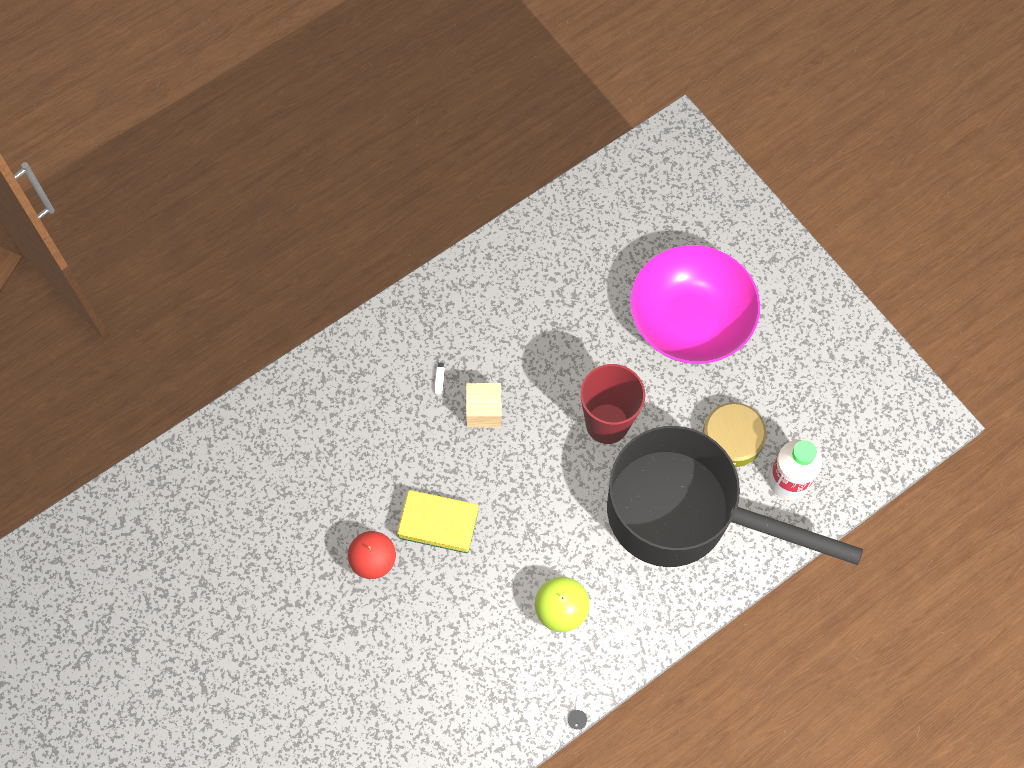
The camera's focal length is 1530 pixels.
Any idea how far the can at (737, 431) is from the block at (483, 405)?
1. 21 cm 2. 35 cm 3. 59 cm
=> 2
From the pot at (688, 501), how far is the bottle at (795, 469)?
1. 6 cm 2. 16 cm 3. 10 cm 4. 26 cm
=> 2
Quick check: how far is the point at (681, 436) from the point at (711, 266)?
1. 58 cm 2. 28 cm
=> 2
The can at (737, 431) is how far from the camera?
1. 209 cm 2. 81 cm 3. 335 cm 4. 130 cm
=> 1
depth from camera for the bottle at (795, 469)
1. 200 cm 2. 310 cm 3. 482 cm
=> 1
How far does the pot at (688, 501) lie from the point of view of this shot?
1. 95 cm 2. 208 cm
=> 2
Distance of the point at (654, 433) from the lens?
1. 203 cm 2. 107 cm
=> 1
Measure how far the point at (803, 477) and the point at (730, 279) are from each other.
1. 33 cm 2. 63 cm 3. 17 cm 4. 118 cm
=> 1
